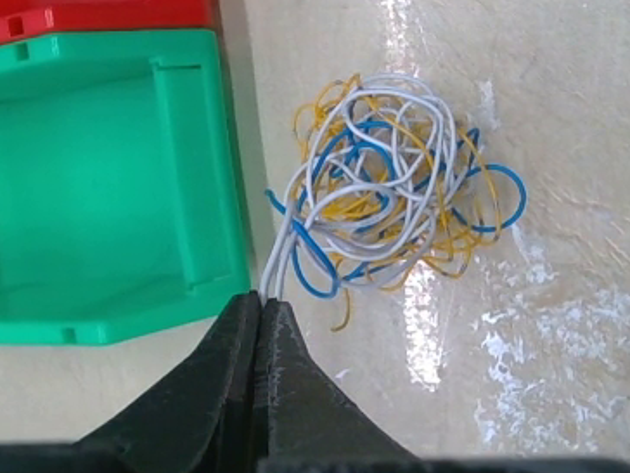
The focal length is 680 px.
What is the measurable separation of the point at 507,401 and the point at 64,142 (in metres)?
0.248

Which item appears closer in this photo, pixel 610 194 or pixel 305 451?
pixel 305 451

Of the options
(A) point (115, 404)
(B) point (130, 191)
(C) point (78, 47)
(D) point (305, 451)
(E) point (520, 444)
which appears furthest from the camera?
(A) point (115, 404)

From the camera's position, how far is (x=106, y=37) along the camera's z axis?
0.836 feet

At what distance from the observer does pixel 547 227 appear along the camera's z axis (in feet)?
0.904

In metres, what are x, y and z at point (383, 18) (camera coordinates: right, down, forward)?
(0.029, -0.092, 0.282)

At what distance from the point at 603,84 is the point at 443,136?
0.069 m

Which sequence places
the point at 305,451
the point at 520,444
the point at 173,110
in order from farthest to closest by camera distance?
1. the point at 520,444
2. the point at 173,110
3. the point at 305,451

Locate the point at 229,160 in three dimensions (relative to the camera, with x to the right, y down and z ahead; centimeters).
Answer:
(-3.7, -3.3, 28.7)

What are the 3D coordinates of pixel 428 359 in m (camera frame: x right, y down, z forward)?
(0.050, 0.054, 0.302)

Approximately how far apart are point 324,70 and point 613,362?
17.1cm

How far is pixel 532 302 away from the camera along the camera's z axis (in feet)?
0.928

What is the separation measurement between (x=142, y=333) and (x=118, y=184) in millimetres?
99

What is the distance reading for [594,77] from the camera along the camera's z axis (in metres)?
0.260

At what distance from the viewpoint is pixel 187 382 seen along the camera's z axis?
98 millimetres

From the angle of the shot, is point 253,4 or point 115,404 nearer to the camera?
point 253,4

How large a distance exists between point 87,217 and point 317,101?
5.43 inches

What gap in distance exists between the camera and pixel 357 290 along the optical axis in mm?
307

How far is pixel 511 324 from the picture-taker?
287 millimetres

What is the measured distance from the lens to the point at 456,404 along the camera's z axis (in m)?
0.301

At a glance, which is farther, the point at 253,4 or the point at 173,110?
the point at 253,4

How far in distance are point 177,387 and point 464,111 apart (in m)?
0.212

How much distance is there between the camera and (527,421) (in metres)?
0.292
